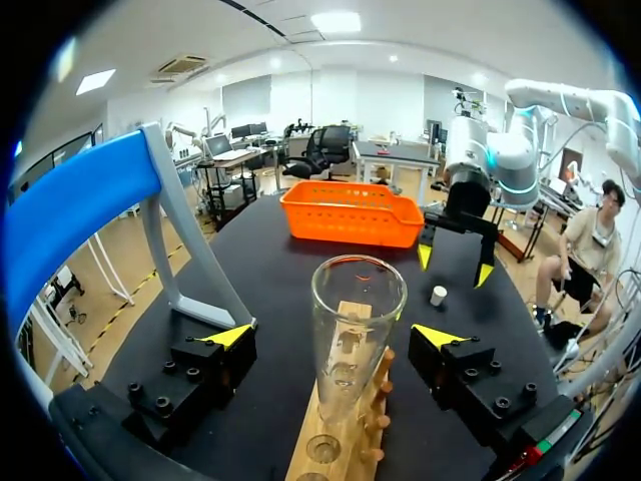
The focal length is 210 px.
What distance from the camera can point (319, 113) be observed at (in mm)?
4330

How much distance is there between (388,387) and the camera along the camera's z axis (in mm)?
137

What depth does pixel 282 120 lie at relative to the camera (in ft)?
15.14

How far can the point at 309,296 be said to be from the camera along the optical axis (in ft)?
1.05

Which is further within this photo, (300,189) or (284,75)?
(284,75)

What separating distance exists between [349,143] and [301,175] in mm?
1400

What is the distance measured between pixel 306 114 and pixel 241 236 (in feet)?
16.99

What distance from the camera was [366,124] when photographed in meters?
4.32

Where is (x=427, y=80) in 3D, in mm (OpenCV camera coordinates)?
(2280, -4014, 3425)

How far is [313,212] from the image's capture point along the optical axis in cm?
40.7

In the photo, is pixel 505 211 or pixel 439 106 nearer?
pixel 505 211

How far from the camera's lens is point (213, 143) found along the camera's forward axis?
171.9 centimetres

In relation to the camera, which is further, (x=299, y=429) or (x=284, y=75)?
(x=284, y=75)

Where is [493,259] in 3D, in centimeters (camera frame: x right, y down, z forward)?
(24.9, 1.3, 25.6)

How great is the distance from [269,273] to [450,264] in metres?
0.35

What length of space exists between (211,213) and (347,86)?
4.12 meters

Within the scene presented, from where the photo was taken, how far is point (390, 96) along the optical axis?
3.84 metres
